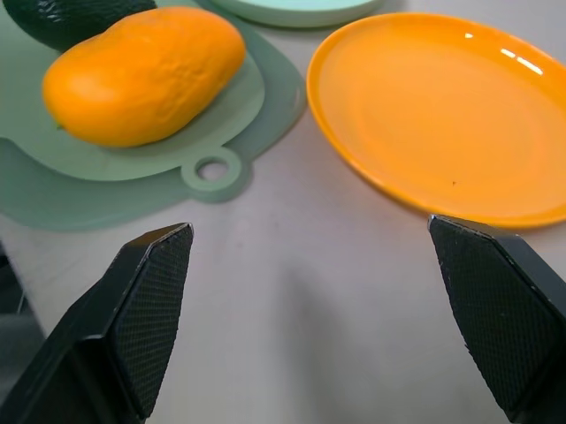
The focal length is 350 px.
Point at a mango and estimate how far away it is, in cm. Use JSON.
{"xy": [141, 75], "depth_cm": 15.7}
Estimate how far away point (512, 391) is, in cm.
6.6
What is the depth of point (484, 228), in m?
0.082
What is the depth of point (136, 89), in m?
0.158
